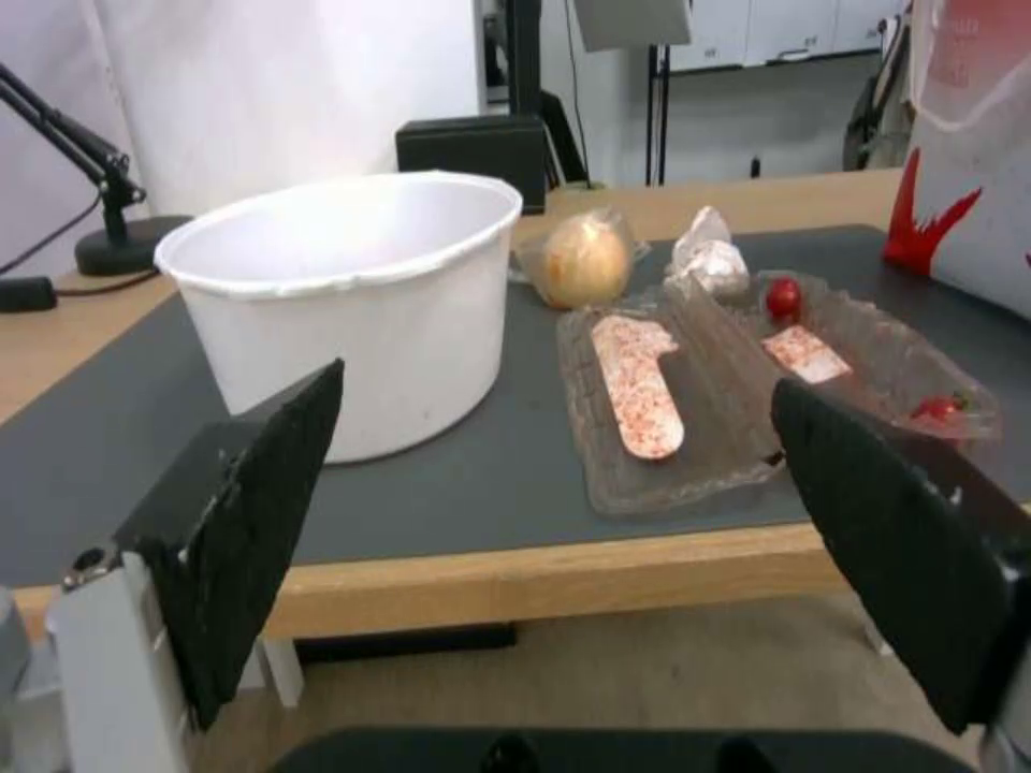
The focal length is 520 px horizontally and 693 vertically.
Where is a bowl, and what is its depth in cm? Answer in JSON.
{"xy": [344, 301], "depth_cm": 25.0}
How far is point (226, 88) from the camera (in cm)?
77.6
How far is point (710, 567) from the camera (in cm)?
23.9
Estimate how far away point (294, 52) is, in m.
0.76
